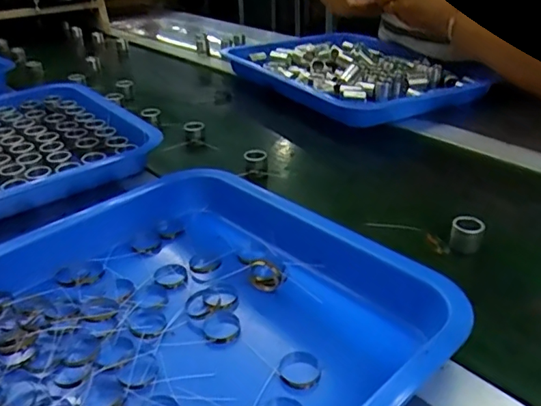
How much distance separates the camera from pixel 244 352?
347 millimetres

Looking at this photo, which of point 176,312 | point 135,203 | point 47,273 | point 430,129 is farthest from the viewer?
point 430,129

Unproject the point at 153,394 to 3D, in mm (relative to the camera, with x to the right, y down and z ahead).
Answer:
(-69, 113, 316)

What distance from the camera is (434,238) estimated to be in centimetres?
46.9

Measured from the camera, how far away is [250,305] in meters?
0.384

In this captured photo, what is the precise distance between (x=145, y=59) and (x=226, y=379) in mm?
811

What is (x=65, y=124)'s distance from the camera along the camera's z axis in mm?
631

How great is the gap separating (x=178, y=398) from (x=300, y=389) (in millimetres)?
72

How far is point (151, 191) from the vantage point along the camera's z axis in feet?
1.528

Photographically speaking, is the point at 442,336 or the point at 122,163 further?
the point at 122,163

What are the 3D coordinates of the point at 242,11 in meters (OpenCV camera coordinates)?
(-0.147, -0.990, 2.762)

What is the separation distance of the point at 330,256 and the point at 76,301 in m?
0.188

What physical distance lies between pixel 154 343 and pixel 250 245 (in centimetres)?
12.5

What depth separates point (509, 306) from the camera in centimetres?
38.4

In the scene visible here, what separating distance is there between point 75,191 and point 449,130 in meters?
0.438

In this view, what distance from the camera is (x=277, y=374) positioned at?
32.6 cm

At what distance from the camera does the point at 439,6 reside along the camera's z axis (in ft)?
2.376

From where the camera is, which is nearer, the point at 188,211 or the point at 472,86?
the point at 188,211

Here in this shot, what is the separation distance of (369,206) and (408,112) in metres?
0.207

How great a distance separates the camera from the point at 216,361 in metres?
0.340

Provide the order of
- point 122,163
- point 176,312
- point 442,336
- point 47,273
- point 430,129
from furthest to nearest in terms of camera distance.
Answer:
point 430,129
point 122,163
point 47,273
point 176,312
point 442,336

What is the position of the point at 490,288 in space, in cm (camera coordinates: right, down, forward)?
(16.5, 6.4, 40.1)

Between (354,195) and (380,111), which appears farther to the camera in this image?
(380,111)
